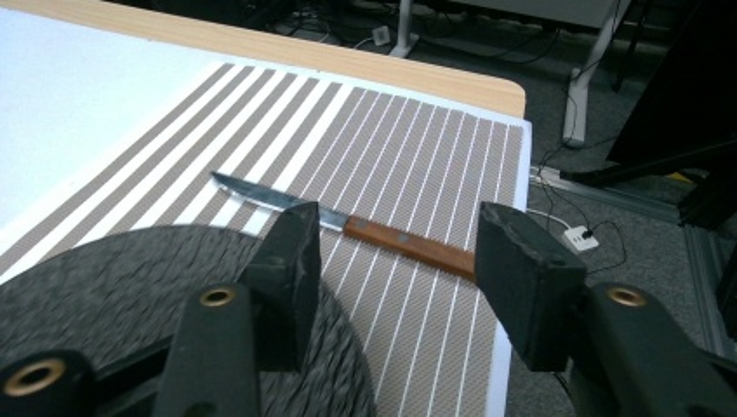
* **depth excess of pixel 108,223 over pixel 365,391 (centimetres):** 9
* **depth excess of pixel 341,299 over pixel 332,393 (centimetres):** 5
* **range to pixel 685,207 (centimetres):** 111
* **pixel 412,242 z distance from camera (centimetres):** 23
